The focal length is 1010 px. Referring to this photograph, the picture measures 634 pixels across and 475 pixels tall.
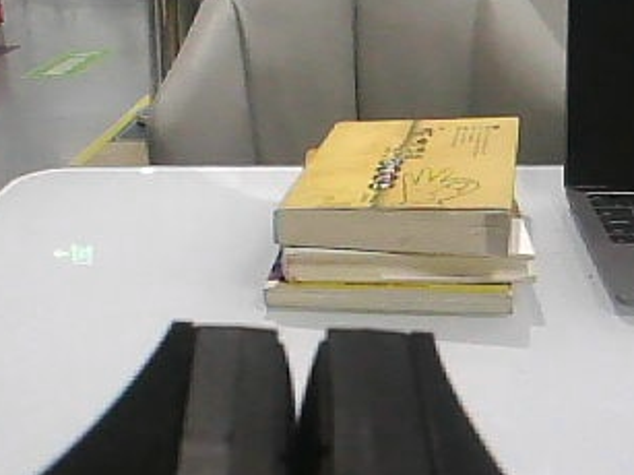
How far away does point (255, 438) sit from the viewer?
95mm

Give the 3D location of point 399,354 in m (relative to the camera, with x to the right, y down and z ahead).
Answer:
(0.009, 0.013, 0.110)

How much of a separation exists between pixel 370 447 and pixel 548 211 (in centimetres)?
72.0

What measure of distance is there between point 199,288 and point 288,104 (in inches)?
20.54

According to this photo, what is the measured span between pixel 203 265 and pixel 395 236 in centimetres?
15.6

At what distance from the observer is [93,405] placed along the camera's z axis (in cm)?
53.4

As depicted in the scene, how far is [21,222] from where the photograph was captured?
802 millimetres

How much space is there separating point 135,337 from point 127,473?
0.529 metres

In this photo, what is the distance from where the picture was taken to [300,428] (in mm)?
106

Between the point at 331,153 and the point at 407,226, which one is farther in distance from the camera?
the point at 331,153

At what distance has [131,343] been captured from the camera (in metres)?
0.601

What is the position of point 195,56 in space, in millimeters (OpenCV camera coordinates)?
(-135, -199, 1106)

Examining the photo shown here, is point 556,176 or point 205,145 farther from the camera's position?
point 205,145

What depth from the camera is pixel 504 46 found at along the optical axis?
1118 mm

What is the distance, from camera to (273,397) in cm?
10.4

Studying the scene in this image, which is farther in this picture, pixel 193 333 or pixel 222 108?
pixel 222 108

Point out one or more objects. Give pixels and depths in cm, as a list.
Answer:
- white table (54, 343): 60.3 cm

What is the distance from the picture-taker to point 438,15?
115.0 cm
